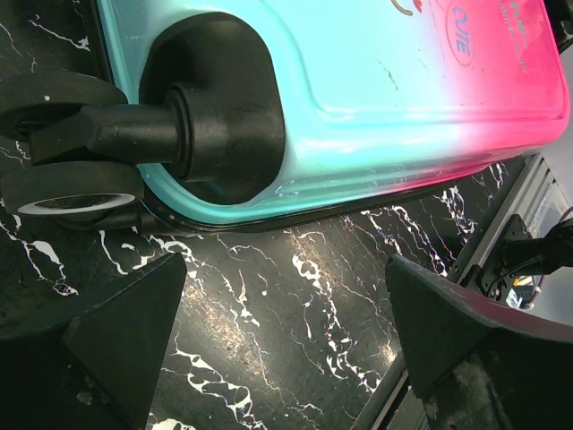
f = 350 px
Say whether the wheel at x=37, y=100 is less than 50 mm from the pincer tips. Return a boolean.
=> False
